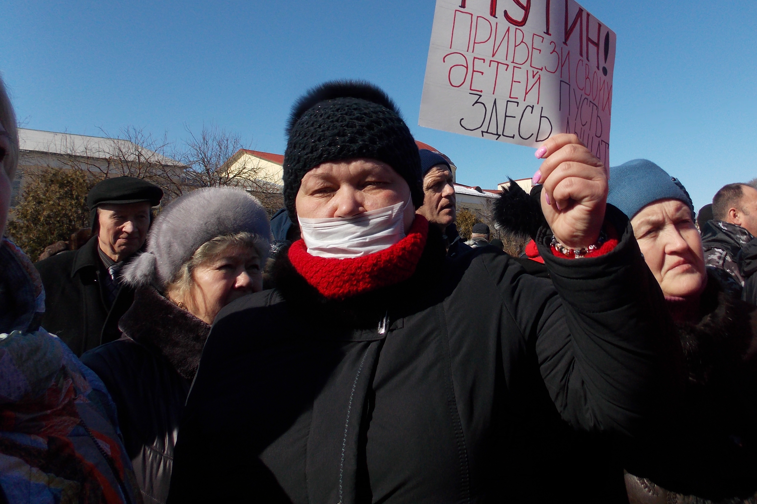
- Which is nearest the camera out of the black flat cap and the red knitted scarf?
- The red knitted scarf
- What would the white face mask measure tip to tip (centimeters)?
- ~16.2 cm
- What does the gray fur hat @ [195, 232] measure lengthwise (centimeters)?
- ~33.4 cm
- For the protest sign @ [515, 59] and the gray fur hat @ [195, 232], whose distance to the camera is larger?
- The gray fur hat
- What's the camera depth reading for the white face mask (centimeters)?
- ~95.9 cm
